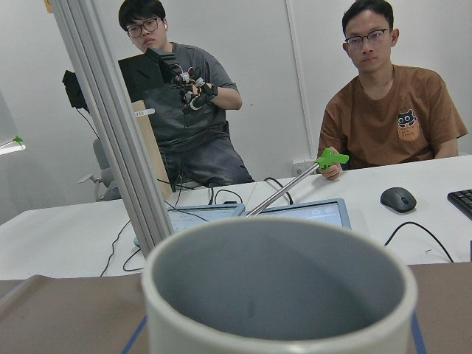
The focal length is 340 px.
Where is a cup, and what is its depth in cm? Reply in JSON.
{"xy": [256, 284], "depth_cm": 14.9}
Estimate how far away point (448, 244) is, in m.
0.717
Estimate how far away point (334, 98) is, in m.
1.439
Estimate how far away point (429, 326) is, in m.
0.425
